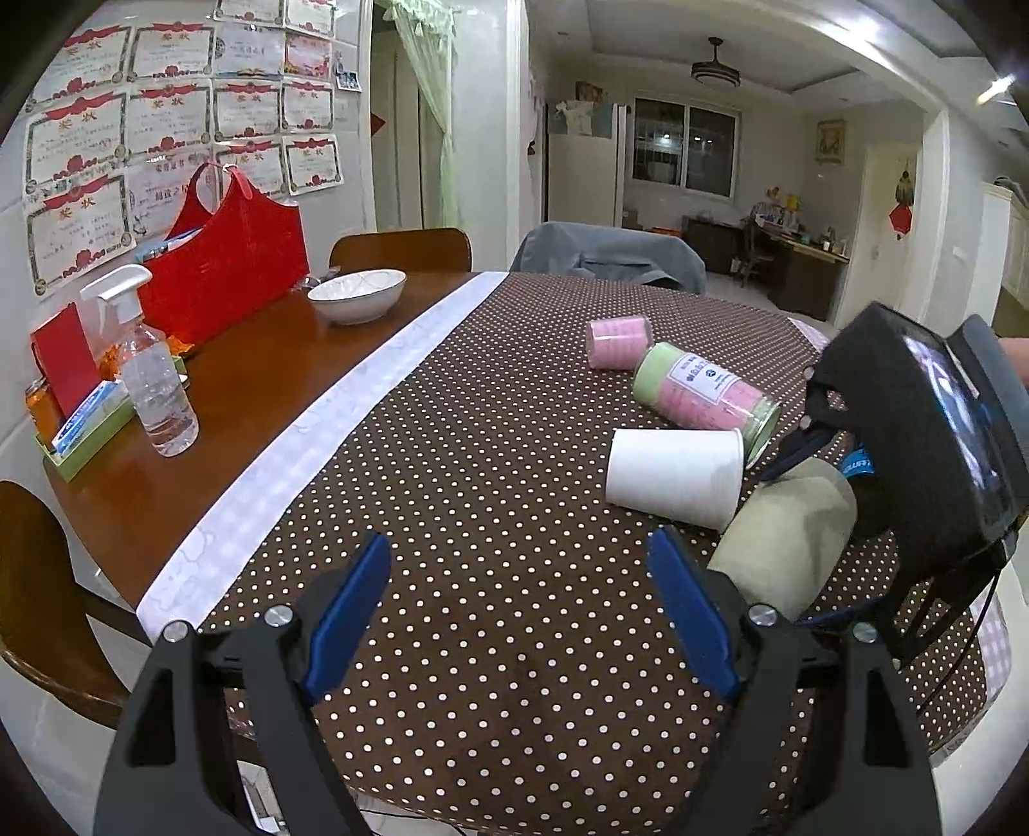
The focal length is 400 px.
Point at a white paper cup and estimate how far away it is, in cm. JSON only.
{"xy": [676, 474], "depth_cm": 23.1}
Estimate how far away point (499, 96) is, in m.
1.672
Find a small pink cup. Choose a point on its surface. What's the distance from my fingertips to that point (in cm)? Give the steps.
Where the fingertips would meet: at (517, 535), depth ≈ 13.1 cm
Small pink cup: at (616, 343), depth ≈ 40.7 cm
Ahead = object depth - fingertip depth = 40.7 - 13.1 = 27.6 cm
Right of the fingertips ≈ 10.5 cm
Down from the fingertips ≈ -12.9 cm
Total distance = √(ahead² + right² + down²) = √(27.6² + 10.5² + (-12.9)²) = 32.2 cm
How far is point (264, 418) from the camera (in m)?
0.363
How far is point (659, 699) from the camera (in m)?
0.161
